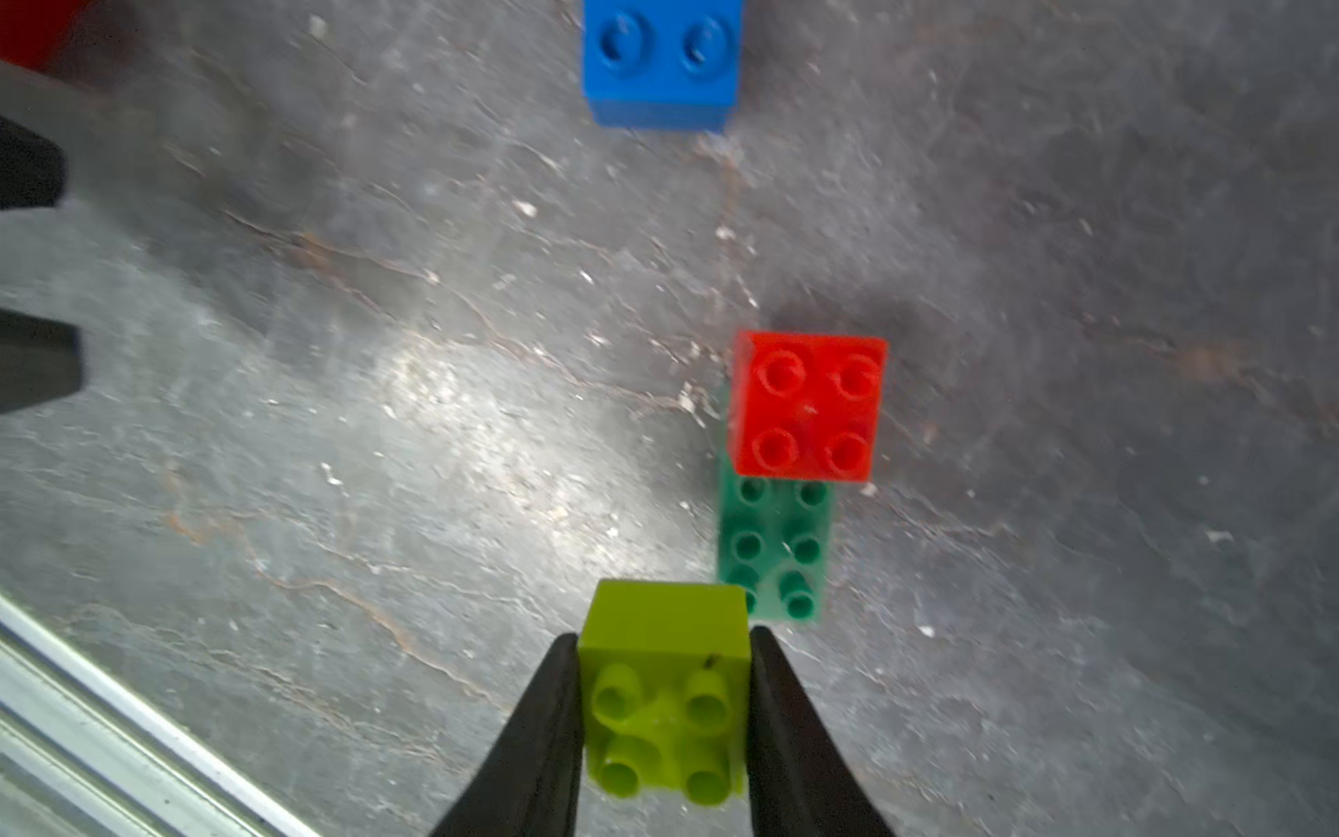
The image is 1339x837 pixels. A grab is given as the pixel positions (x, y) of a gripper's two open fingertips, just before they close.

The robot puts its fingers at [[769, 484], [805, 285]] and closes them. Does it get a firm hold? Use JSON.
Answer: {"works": true}

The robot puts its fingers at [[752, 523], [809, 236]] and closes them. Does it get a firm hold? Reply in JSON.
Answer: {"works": true}

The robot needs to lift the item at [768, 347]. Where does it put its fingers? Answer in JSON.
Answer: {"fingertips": [[750, 264], [812, 502]]}

